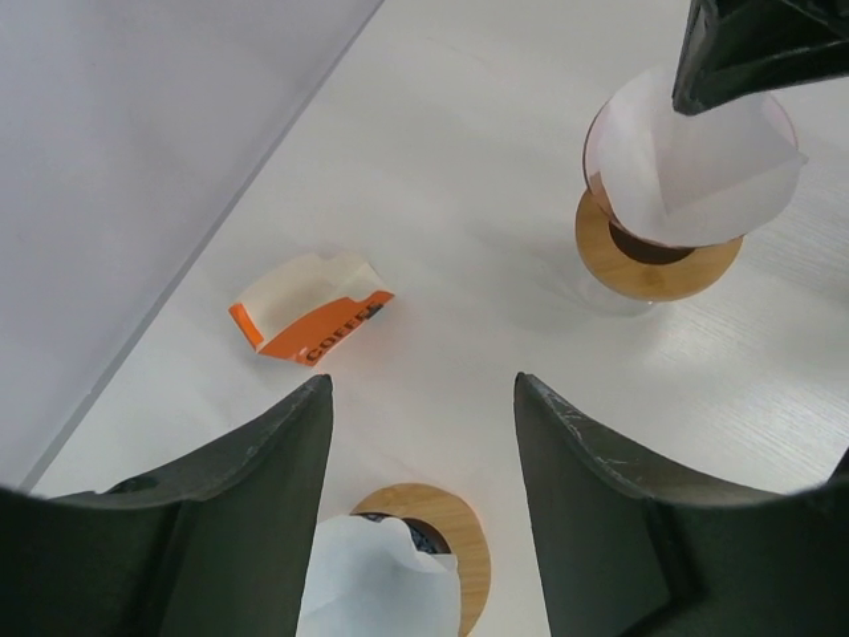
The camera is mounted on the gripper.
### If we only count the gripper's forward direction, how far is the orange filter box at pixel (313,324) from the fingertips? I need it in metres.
Roughly 0.239 m ahead of the tips.

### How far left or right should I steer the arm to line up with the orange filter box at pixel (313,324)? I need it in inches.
Roughly 4.3 in to the left.

